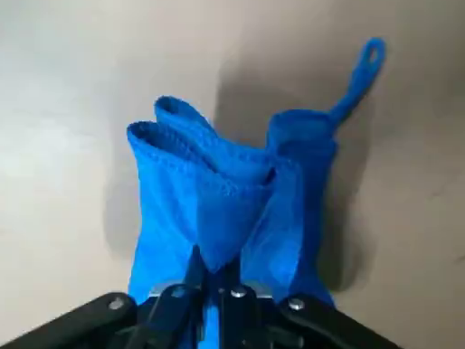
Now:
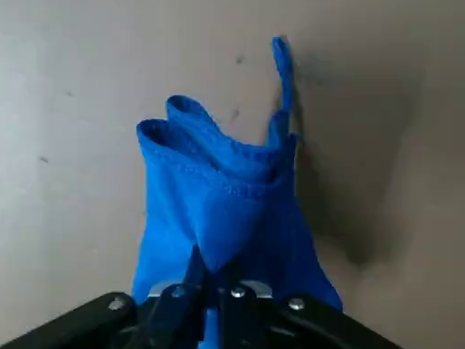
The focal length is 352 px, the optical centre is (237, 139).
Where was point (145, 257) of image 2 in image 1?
moved
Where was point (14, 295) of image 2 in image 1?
hidden
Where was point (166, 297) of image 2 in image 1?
on the gripper
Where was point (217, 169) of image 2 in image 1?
moved
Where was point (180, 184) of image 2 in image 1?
moved
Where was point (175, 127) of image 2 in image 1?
moved
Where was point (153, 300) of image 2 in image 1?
on the gripper
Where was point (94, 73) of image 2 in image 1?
[393, 22]
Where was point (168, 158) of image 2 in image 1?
moved
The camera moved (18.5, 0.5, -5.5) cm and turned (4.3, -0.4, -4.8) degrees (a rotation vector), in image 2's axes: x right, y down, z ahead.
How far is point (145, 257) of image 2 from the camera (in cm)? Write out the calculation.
Same point in image 1: it moved, so can't triangulate
Depth ≈ 16.2 cm
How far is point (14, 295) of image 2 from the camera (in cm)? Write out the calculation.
Same point in image 1: hidden, so can't triangulate
Depth ≈ 29.6 cm
